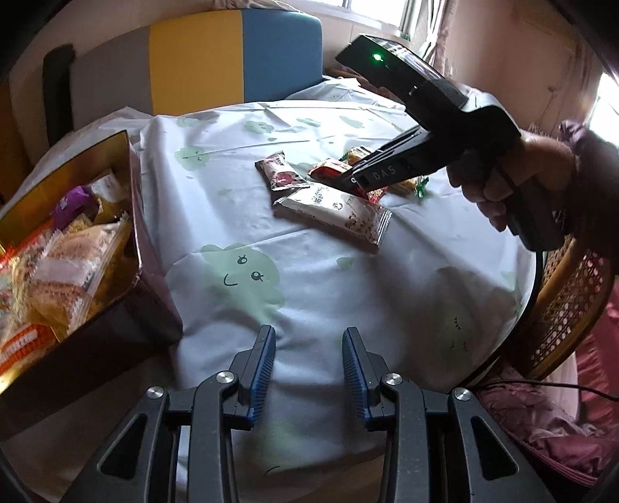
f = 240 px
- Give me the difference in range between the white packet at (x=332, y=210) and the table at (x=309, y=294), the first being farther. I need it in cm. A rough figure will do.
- 3 cm
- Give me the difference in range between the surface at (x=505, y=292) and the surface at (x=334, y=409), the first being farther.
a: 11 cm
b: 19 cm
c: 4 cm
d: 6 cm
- d: 6 cm
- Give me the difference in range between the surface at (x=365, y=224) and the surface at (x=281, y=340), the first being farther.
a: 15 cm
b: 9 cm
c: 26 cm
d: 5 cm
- d: 5 cm
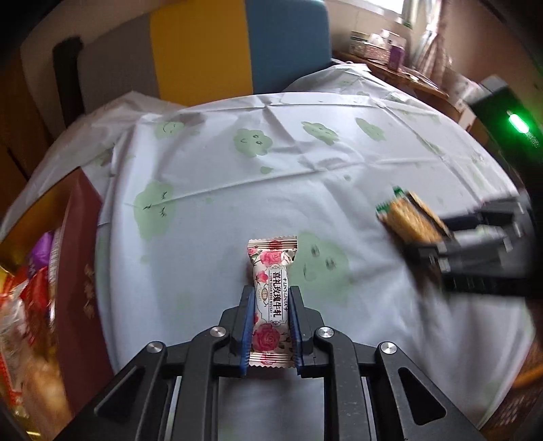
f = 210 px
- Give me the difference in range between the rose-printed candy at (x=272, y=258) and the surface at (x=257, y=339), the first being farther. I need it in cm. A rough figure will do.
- 3 cm
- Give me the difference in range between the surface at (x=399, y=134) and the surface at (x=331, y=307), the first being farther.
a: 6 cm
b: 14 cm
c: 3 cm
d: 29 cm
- b: 14 cm
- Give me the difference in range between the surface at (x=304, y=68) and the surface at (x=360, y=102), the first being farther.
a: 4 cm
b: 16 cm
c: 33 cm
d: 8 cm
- c: 33 cm
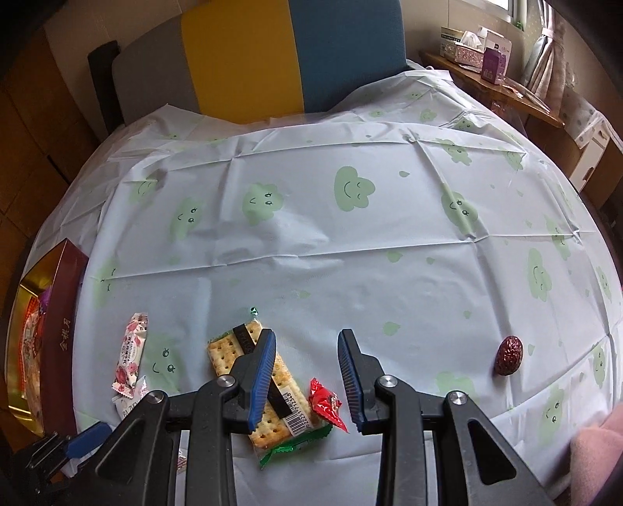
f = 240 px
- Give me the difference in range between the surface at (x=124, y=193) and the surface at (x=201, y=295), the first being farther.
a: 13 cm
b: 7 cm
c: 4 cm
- b: 7 cm
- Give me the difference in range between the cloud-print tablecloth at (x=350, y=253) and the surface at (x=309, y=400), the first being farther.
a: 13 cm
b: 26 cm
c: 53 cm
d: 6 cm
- d: 6 cm
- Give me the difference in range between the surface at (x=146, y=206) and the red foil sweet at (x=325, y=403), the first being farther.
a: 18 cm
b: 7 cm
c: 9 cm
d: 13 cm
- d: 13 cm
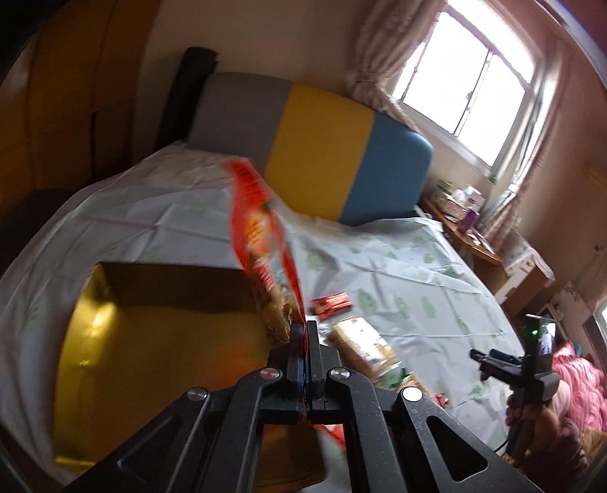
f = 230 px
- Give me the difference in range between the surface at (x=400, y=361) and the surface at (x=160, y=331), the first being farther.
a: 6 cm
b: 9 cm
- b: 9 cm
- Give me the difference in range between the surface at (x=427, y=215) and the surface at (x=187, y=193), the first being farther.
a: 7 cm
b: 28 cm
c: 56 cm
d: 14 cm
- c: 56 cm
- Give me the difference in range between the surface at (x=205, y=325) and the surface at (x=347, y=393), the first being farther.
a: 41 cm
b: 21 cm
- b: 21 cm
